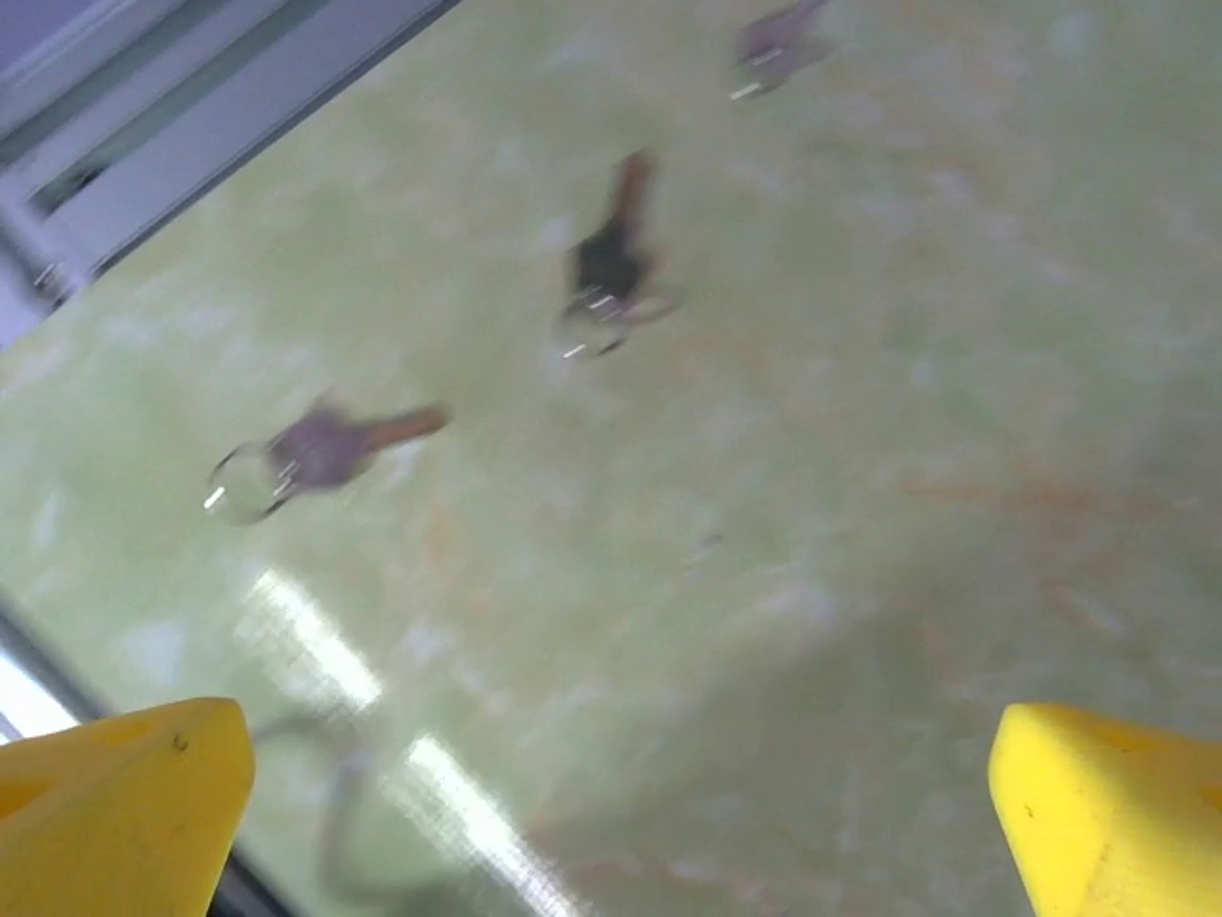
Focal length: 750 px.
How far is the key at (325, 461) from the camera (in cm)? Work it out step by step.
Physical size: about 2.5 cm
Endpoints: (300, 416), (340, 486)
Apparent size = sqrt((340 - 300)^2 + (486 - 416)^2) = 81 px
Depth = focal length * physical size / apparent size = 750 * 2.5 / 81 = 23.1 cm
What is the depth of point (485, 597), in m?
0.243
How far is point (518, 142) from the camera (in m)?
0.240
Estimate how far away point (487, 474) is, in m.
0.242
